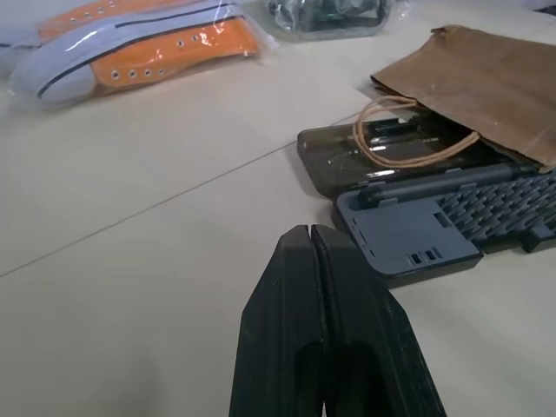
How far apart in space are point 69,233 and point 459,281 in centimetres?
26.4

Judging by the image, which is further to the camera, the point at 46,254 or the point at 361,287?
the point at 46,254

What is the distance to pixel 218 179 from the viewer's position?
28.0 centimetres

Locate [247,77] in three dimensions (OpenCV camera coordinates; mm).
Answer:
(-35, -157, 404)

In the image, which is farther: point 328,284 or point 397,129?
point 397,129

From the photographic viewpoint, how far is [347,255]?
7.5 centimetres

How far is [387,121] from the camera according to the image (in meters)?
0.335

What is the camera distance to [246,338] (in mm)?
61

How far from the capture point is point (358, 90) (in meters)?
0.387

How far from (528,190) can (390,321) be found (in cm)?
26.1

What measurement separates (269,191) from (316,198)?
3.7cm

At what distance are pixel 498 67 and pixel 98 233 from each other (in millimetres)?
408

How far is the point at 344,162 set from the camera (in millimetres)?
288

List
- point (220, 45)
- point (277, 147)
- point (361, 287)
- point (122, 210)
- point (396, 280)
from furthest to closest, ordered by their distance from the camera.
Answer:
point (220, 45), point (277, 147), point (122, 210), point (396, 280), point (361, 287)

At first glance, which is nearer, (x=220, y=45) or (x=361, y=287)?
(x=361, y=287)

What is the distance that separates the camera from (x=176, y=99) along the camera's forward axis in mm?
367

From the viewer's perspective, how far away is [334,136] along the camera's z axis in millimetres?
309

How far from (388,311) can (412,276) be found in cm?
16.0

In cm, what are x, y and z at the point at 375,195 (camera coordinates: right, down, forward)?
(6.9, -1.1, 24.0)

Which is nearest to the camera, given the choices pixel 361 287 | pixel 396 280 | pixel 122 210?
pixel 361 287

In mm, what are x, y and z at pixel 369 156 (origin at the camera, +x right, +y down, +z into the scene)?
(80, -46, 294)

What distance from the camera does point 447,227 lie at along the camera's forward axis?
23.1 cm

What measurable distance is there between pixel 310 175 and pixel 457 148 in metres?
0.133
